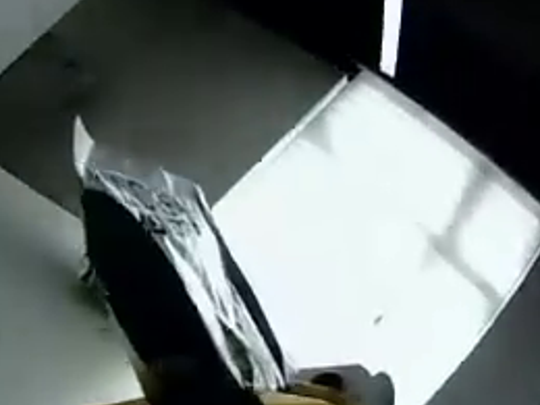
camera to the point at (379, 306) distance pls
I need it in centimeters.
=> Relative to the camera, the point at (379, 306) sits at a depth of 245 centimeters.
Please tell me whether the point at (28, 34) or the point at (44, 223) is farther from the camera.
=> Given the point at (28, 34) and the point at (44, 223), the farther one from the lens is the point at (28, 34).
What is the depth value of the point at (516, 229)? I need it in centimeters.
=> The depth of the point at (516, 229) is 244 centimeters.
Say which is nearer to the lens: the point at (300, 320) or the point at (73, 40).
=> Of the point at (300, 320) and the point at (73, 40), nearest the camera position is the point at (300, 320).
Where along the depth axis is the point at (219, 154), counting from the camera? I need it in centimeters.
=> The point at (219, 154) sits 286 centimeters from the camera.
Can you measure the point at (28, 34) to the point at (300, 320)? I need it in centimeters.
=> The estimated distance from the point at (300, 320) to the point at (28, 34) is 261 centimeters.
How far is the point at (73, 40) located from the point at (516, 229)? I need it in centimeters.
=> The distance of the point at (73, 40) from the point at (516, 229) is about 369 centimeters.
